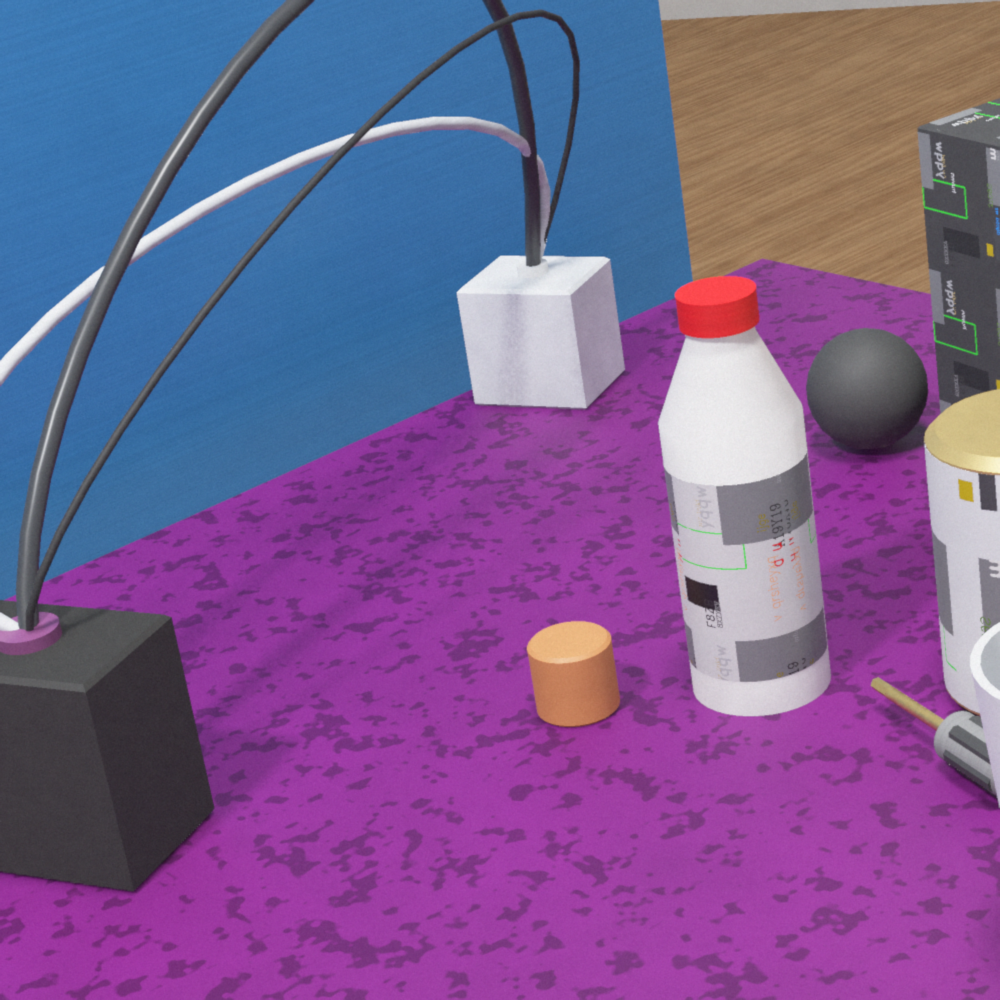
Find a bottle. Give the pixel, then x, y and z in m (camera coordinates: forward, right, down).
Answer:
(741, 511), at (0.926, 0.090, 0.004)

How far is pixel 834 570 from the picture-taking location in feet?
3.497

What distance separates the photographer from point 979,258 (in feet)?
3.485

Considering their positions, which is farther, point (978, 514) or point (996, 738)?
point (978, 514)

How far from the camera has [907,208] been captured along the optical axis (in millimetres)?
3419

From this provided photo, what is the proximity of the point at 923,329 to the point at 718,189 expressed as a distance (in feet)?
7.699

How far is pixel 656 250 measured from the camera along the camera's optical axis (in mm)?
1492

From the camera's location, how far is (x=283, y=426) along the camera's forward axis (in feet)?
4.399

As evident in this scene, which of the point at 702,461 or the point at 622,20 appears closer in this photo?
the point at 702,461

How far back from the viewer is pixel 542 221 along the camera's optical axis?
1.262 m

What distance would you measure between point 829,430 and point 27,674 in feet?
1.416

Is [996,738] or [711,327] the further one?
[711,327]

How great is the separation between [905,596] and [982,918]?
23.7cm

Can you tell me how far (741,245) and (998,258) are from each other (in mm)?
2344

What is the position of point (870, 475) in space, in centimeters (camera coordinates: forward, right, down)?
(114.9, 17.1, -1.1)

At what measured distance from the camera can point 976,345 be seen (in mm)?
1084

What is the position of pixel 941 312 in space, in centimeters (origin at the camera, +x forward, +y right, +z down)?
(109.7, 19.4, -8.2)

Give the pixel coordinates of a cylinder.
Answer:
[573, 674]

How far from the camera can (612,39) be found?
4.697 ft
